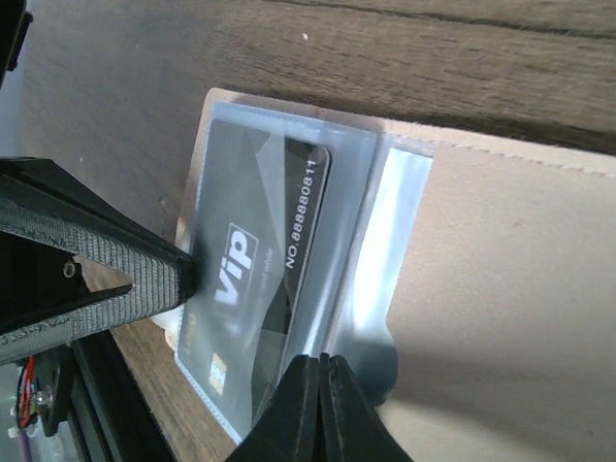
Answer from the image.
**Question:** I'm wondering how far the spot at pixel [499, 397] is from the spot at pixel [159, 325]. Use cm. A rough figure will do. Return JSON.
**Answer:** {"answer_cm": 15}

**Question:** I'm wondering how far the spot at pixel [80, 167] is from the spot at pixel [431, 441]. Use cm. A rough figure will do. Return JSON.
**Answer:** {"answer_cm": 29}

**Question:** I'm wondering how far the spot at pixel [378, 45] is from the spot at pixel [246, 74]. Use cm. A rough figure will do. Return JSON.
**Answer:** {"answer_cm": 6}

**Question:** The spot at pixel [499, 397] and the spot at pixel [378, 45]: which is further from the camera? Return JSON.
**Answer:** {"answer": "spot at pixel [378, 45]"}

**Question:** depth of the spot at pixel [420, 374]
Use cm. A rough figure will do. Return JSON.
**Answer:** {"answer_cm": 8}

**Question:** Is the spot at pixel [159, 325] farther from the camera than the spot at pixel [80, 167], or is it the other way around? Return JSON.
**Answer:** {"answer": "spot at pixel [80, 167]"}

